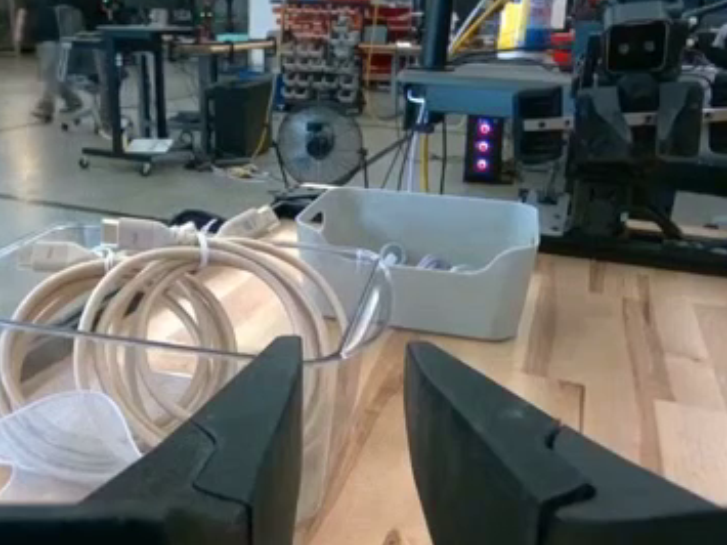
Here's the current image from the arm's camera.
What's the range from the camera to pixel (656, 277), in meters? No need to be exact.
It's about 0.50m away.
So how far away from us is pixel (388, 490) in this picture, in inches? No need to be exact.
13in, roughly.
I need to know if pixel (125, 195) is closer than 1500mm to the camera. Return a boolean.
False
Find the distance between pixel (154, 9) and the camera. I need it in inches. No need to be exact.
118in from the camera.
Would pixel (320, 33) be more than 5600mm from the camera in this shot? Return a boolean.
False
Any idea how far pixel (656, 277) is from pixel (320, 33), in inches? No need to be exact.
I'd say 129in.
